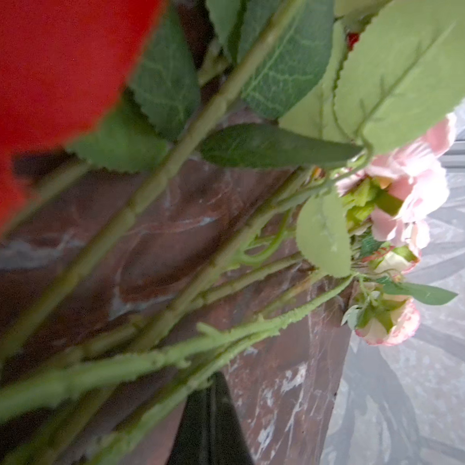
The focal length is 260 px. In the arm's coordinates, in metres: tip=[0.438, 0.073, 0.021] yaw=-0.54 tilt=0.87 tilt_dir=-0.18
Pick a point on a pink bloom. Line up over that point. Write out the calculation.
Pink bloom: pixel (405, 317)
Spot straight below the gripper: (183, 371)
Offset right in the image ~ 0.253 m
Offset up in the image ~ -0.059 m (measured parallel to the ground, though from here the point appears above the landing spot)
Image right, in the arm's axes = (cos(yaw), sin(yaw)) = (cos(-0.54), sin(-0.54)) = (0.858, -0.514)
Image up, in the arm's axes = (-sin(yaw), cos(yaw)) = (0.514, 0.858)
Move = offset right * image right + offset up * image up = 0.253 * (0.858, -0.514) + (-0.059) * (0.514, 0.858) = (0.187, -0.181) m
Goal = tip + move = (0.438, 0.073) + (0.187, -0.181) = (0.625, -0.108) m
Length of the move = sqrt(0.187**2 + (-0.181)**2) = 0.260 m
Lined up before the move (within 0.02 m)? 0.260 >= 0.02, so no
